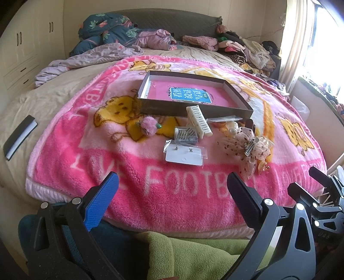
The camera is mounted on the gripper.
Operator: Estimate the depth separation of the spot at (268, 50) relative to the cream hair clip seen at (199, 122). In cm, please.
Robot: By about 107.2 centimeters.
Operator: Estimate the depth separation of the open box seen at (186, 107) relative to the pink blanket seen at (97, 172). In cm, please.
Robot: By about 9.7 centimeters.
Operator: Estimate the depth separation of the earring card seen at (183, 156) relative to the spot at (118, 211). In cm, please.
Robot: By about 5.9 centimeters.
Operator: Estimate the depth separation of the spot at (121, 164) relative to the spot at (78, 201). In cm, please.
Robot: By about 14.7 centimeters.
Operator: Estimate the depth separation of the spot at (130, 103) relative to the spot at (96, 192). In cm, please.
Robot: By about 25.2 centimeters.
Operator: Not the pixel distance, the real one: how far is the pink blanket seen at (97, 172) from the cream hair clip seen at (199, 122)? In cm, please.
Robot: Roughly 21.4 centimeters.
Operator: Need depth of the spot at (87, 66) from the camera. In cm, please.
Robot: Around 68.5 centimeters.
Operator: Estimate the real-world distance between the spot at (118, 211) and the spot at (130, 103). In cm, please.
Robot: That's roughly 25.8 centimeters.
